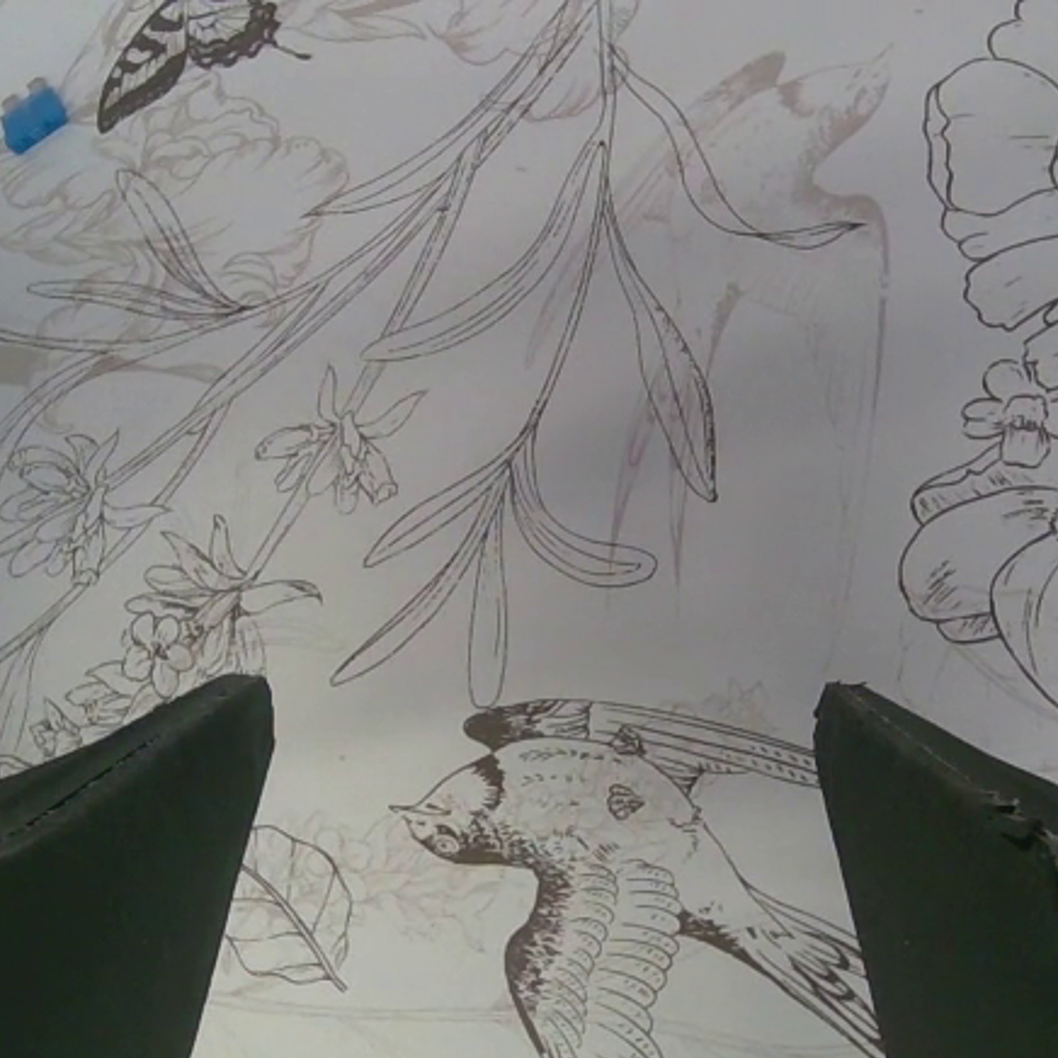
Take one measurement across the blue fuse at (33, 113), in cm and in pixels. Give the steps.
Real size ≈ 2.0 cm
Edges: (5, 134), (58, 96)
Apparent size = sqrt((58 - 5)^2 + (134 - 96)^2) = 65 px
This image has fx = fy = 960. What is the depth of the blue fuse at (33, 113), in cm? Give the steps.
Depth = focal length * real size / apparent size = 960 * 2.0 / 65 = 29.5 cm
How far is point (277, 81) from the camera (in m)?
0.261
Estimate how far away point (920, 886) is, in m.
0.109
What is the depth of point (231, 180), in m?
0.259
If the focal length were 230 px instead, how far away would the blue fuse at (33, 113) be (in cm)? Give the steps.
Depth = focal length * real size / apparent size = 230 * 2.0 / 65 = 7.1 cm
